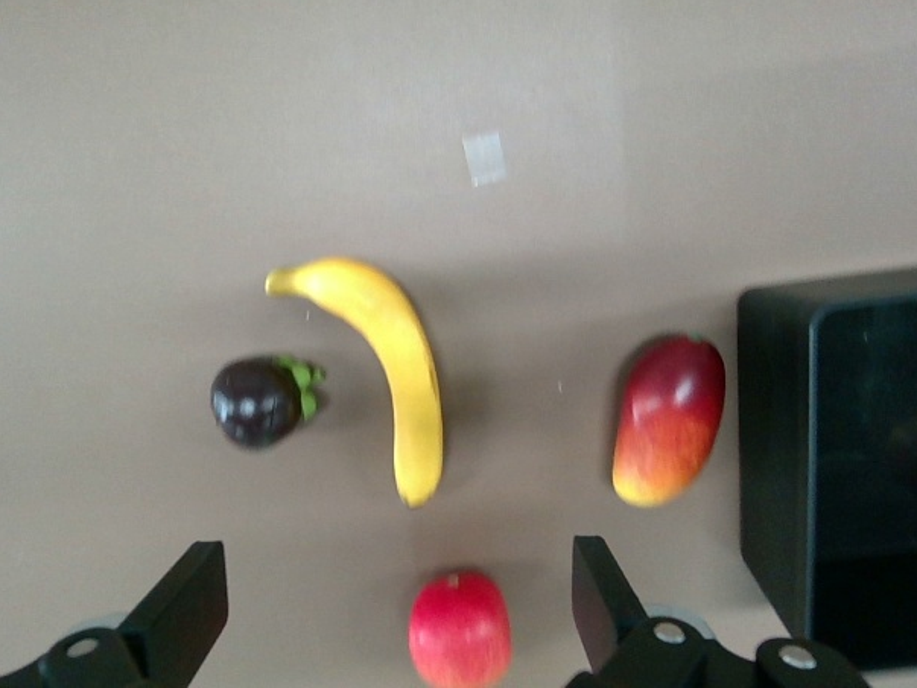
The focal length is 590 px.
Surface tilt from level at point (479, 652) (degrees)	19 deg
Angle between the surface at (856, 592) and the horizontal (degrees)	88 deg
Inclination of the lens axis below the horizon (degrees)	75 deg
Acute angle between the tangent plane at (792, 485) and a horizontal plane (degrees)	85 deg
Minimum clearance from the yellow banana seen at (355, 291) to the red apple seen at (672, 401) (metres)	0.117 meters
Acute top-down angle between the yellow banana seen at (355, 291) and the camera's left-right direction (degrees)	58 deg
